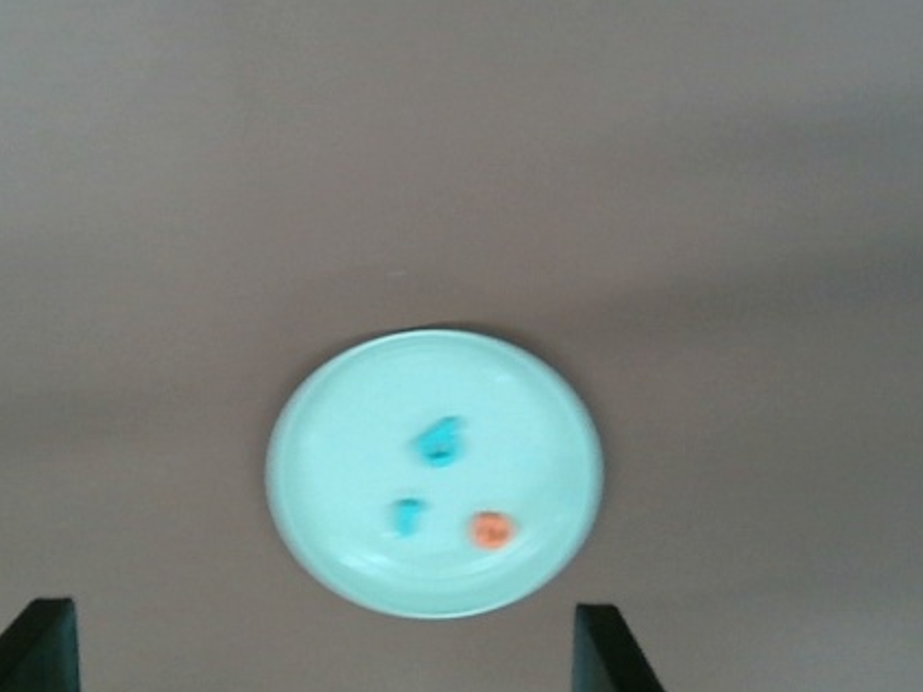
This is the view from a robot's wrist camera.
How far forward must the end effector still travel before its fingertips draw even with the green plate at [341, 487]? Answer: Roughly 37.0 centimeters.
